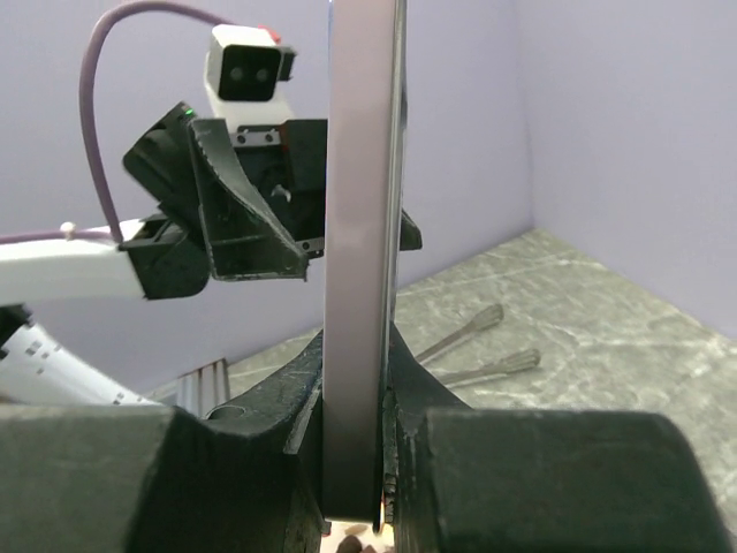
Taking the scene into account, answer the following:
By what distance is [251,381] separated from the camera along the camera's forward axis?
818 millimetres

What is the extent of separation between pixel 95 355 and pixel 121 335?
0.060m

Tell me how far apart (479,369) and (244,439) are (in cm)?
68.7

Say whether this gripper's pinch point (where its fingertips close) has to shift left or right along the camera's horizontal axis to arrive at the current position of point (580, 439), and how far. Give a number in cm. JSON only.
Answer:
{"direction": "right", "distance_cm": 2.0}

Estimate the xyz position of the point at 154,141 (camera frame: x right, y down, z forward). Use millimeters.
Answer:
(-167, -99, 336)

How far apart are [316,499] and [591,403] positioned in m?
0.606

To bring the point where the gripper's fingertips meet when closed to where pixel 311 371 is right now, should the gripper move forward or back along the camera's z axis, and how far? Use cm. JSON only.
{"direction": "back", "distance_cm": 5.2}

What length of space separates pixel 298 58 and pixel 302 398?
0.711m

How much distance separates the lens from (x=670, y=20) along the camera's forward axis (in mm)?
528

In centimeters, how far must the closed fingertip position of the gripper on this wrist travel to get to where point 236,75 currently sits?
22.7

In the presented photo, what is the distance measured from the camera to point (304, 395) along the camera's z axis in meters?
0.085

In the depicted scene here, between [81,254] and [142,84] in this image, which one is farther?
[142,84]

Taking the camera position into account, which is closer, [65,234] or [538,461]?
[538,461]

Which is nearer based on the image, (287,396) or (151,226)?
(287,396)

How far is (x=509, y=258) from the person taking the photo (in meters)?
0.912

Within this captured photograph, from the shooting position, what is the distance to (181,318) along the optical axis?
2.686 ft

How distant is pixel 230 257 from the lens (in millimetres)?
286

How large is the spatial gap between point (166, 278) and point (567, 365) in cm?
54.8

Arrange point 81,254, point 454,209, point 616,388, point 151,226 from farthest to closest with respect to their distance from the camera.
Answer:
point 454,209 → point 616,388 → point 151,226 → point 81,254

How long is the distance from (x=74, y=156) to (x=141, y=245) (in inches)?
15.11

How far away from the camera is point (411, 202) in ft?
2.860

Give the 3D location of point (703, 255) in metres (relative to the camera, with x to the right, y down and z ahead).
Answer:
(0.448, -0.026, 0.616)

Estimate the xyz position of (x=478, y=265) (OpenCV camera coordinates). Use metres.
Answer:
(0.205, -0.017, 0.921)

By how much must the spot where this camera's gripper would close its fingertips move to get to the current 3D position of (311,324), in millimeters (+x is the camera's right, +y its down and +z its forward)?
(-127, 83, 761)

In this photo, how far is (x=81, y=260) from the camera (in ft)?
1.273

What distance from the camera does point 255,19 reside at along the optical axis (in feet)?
2.122

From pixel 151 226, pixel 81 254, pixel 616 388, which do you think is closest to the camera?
pixel 81 254
